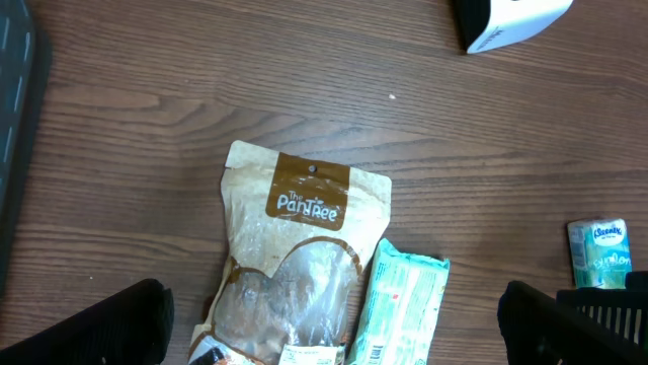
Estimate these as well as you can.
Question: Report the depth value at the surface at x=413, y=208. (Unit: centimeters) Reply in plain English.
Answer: 33.3 centimetres or so.

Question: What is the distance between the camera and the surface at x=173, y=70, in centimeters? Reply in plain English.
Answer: Its depth is about 29.2 centimetres.

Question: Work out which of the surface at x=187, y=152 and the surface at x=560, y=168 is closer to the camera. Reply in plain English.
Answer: The surface at x=187, y=152 is the nearer one.

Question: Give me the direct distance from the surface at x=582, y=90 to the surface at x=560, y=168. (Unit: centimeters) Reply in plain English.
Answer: Somewhere around 9.3 centimetres.

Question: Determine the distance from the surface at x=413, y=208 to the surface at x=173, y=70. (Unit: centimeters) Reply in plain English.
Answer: roughly 26.1 centimetres

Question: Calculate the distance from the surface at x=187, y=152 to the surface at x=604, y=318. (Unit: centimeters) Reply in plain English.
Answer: Just about 34.0 centimetres.

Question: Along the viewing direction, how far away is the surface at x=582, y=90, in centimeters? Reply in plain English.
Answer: About 36.7 centimetres from the camera.

